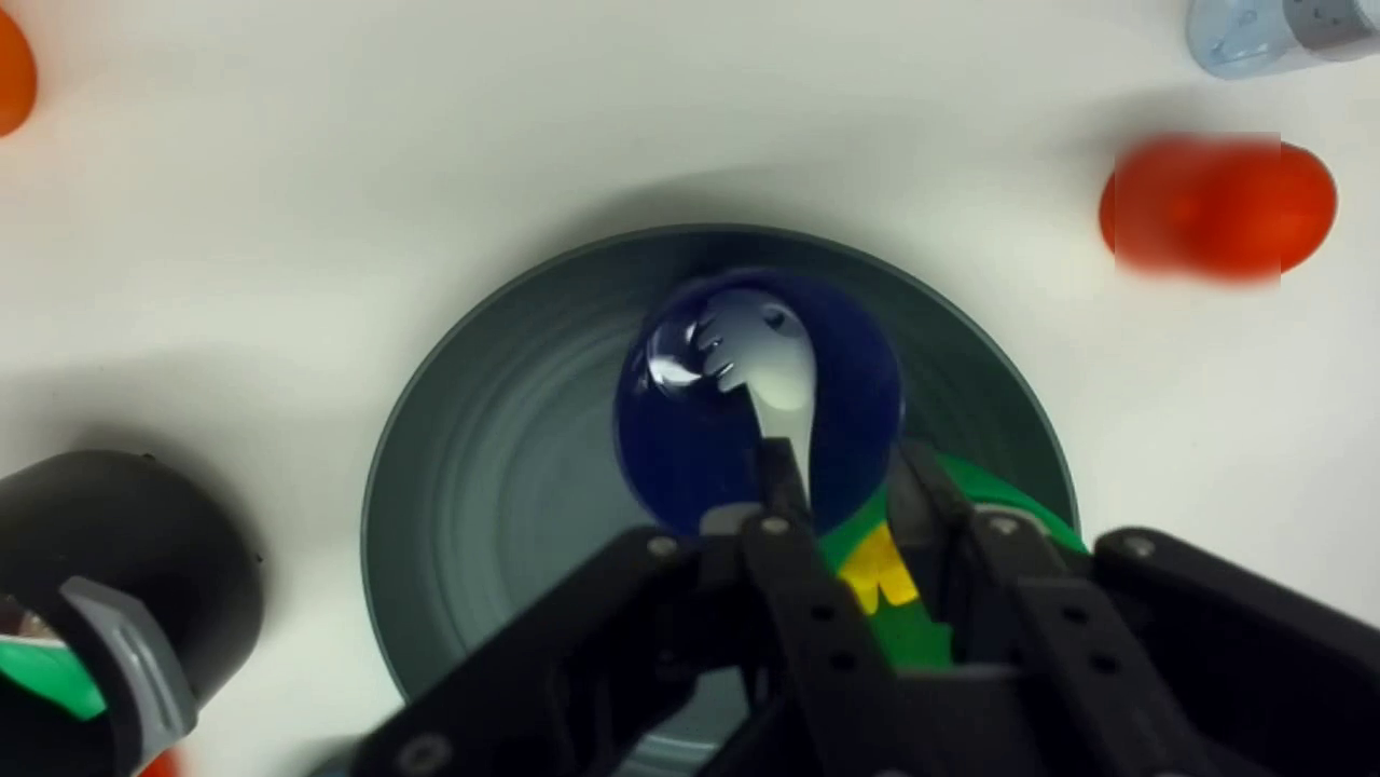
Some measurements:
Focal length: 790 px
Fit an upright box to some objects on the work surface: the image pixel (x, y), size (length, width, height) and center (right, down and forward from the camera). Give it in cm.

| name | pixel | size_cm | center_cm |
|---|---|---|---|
| red tomato | [1237, 208] | [4.1, 3.9, 6.0] | [15.7, -5.7, 24.2] |

